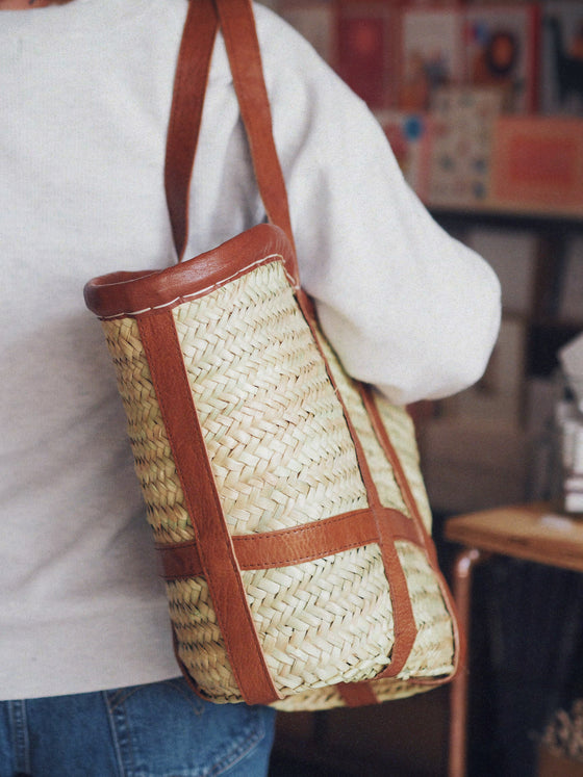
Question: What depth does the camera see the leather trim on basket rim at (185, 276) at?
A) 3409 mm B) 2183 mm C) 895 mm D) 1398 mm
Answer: C

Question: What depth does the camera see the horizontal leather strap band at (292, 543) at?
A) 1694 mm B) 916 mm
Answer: B

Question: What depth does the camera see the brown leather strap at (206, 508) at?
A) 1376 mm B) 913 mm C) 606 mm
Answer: B

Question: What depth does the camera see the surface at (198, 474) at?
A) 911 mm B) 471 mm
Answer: A

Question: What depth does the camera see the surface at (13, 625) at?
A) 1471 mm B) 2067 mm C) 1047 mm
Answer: C

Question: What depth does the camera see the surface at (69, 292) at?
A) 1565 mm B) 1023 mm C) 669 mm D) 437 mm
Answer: B

